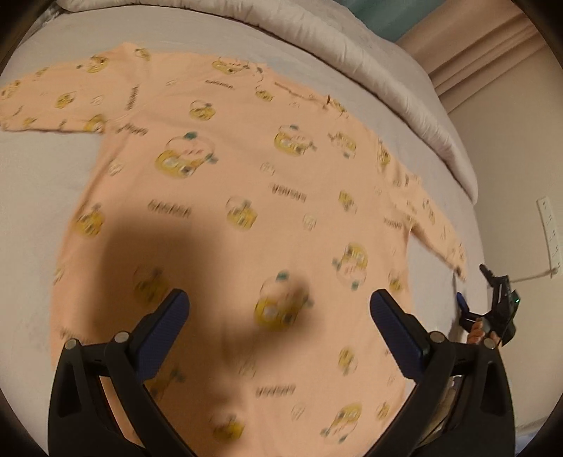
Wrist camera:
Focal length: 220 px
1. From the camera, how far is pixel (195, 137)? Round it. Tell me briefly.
It's about 0.15 m away.
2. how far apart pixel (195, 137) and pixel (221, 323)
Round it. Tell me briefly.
~0.14 m
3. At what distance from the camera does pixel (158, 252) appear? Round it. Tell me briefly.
I'd estimate 0.12 m.
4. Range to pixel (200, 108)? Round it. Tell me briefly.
Looks like 0.15 m.
